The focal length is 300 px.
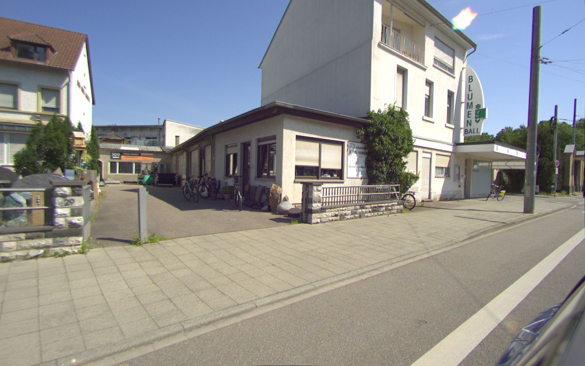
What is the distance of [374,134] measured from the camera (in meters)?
12.6

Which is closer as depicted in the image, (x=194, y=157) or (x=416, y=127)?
(x=416, y=127)

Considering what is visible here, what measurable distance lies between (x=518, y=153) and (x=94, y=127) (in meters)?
47.4

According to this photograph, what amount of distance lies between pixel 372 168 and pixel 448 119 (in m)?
8.90

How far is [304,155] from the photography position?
36.2 feet

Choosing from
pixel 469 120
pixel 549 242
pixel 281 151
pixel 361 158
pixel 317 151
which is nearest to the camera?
pixel 549 242

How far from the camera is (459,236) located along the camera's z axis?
779 centimetres

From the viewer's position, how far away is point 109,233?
20.9 ft

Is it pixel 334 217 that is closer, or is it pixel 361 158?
pixel 334 217

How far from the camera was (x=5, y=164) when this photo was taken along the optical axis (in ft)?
42.0

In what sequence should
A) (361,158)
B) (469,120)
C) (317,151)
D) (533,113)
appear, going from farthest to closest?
1. (469,120)
2. (533,113)
3. (361,158)
4. (317,151)

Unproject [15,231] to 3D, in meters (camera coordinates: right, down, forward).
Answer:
(-4.05, 0.74, 4.49)

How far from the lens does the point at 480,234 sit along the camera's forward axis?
841 centimetres

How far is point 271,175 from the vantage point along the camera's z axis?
9.95m

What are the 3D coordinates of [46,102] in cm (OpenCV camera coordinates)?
(-1689, -515, 2111)

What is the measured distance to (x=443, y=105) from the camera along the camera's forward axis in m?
18.2

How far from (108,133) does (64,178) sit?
1231 inches

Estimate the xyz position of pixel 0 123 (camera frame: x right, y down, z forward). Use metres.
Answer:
(-18.83, -3.54, 19.73)

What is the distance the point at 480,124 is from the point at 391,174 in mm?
9513

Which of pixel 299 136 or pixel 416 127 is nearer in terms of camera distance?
pixel 299 136

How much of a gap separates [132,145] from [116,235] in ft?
120

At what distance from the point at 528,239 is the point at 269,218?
6.85m

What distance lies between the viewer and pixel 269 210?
928cm
